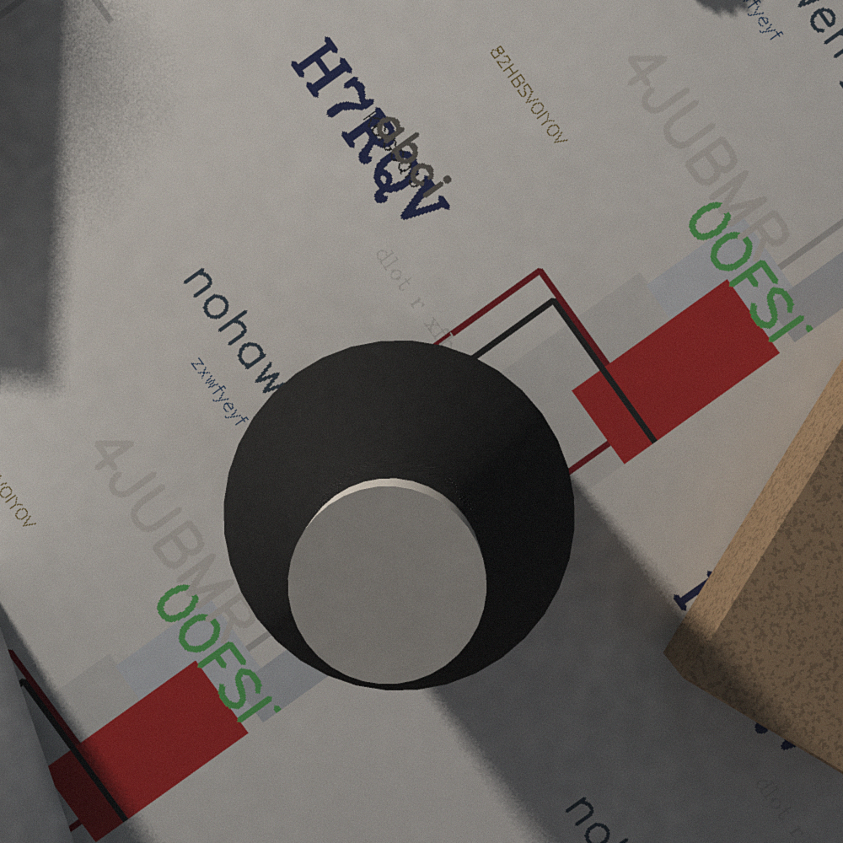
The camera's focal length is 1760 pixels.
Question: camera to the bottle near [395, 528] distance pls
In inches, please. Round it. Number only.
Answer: 10

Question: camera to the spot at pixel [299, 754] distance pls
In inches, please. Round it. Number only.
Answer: 22

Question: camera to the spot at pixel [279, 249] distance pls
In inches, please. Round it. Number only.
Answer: 22

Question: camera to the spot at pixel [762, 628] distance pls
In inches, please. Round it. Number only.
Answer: 21

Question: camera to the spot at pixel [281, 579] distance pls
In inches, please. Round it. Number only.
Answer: 14

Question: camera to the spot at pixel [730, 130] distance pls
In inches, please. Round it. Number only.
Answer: 22

